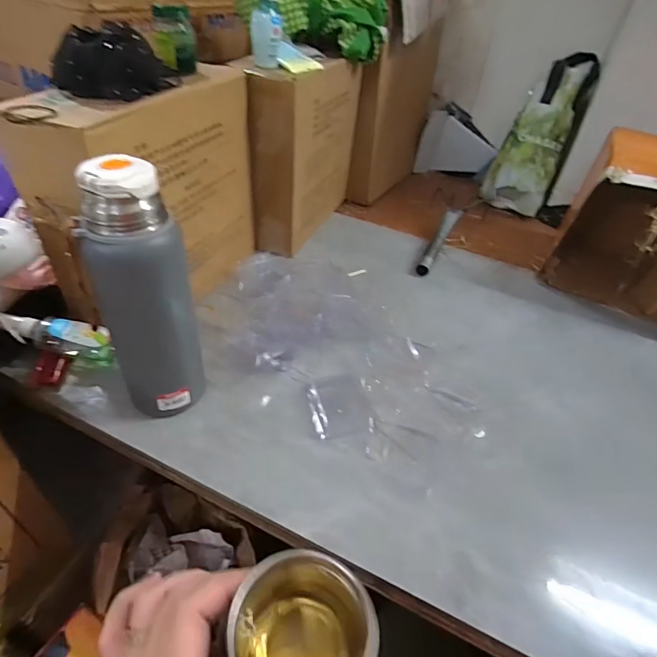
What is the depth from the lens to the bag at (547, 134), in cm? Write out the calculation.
Opposite edges: (575, 52), (506, 210)
Actual size across the line of sight ≈ 36.5 cm
Size in pixels = √((575 - 506)² + (210 - 52)²) = 172 px
Focal length ≈ 430 px
Distance = focal length · actual size / size in pixels = 430 · 36.5 / 172 = 91.2 cm
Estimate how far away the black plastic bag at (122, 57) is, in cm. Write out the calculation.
Opposite edges: (51, 67), (178, 78)
Actual size across the line of sight ≈ 13.1 cm
Size in pixels = √((178 - 51)² + (78 - 67)²) = 127 px
Distance = focal length · actual size / size in pixels = 430 · 13.1 / 127 = 44.4 cm
